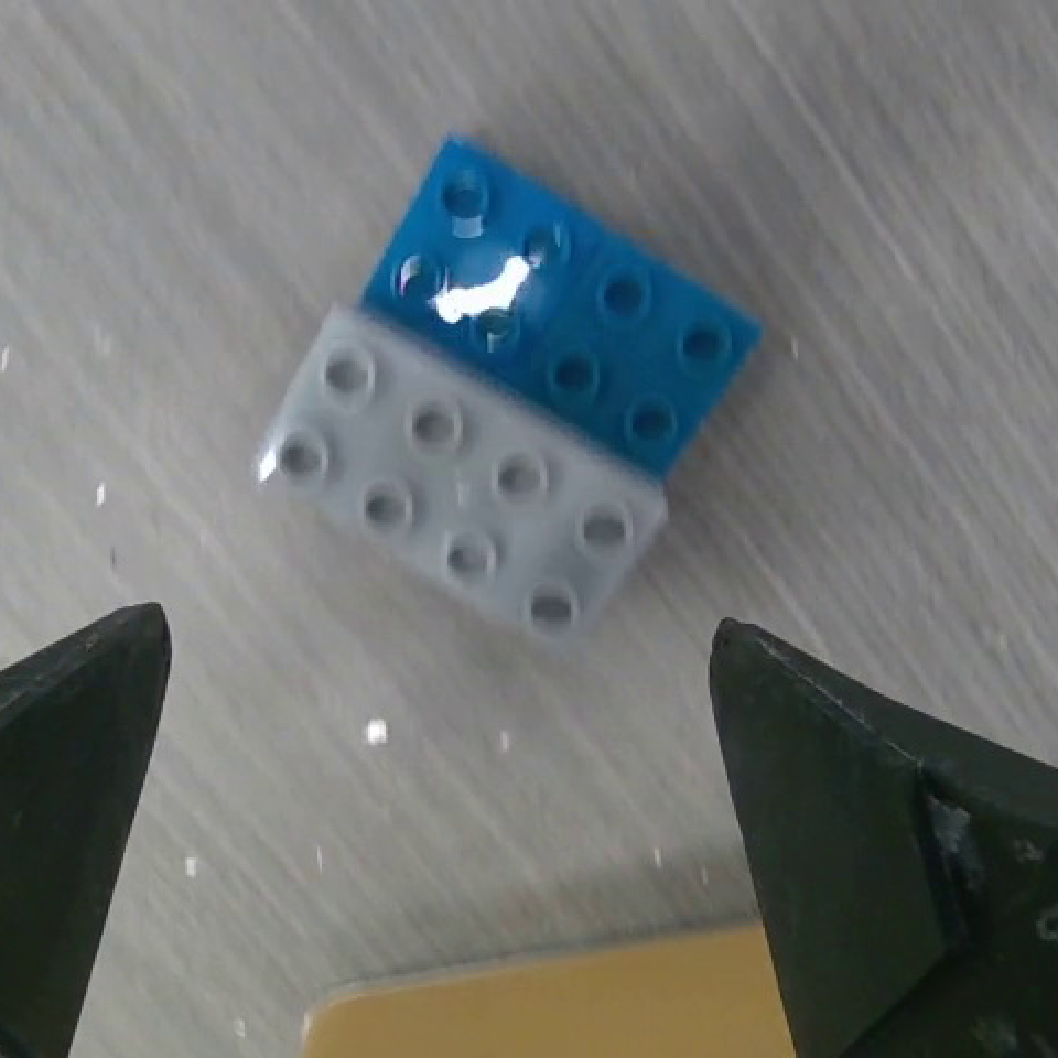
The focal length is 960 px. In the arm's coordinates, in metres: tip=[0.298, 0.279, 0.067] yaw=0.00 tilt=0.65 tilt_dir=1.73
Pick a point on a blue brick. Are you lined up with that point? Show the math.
Blue brick: at (545, 303)
Where the gripper would land, going straight down: (457, 575)
Offset right in the picture ≈ 0.016 m
Offset up in the picture ≈ 0.051 m
Picture right, in the arm's axes = (cos(yaw), sin(yaw)) = (cos(0.00), sin(0.00)) = (1.000, 0.000)
Picture up, in the arm's axes = (-sin(yaw), cos(yaw)) = (0.000, 1.000)
Move = offset right · picture right + offset up · picture up = 0.016 · (1.000, 0.000) + 0.051 · (0.000, 1.000) = (0.016, 0.051) m
New position = tip + move = (0.298, 0.279) + (0.016, 0.051) = (0.314, 0.330) m
Length of the move = √(0.016² + 0.051²) = 0.053 m
Lined up (within 0.02 m)? 0.053 ≥ 0.02, so no
